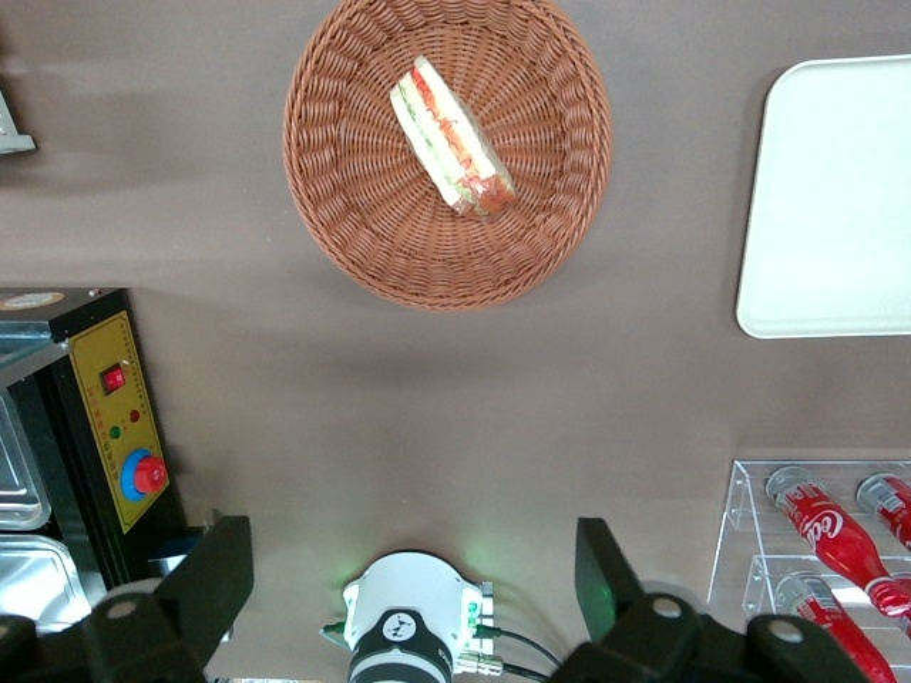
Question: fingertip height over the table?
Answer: I'd estimate 44.4 cm.

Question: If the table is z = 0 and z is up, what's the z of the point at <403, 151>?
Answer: Its height is 1.6 cm.

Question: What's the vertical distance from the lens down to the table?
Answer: It's 57.5 cm up.

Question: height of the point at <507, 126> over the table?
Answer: Its height is 1.8 cm.

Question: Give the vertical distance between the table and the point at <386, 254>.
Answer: It's 2.4 cm up.

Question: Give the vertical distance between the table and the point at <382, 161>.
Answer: Its height is 1.5 cm.

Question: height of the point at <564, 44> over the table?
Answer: Its height is 6.0 cm.

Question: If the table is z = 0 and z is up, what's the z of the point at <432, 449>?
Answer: Its height is 0.0 cm.

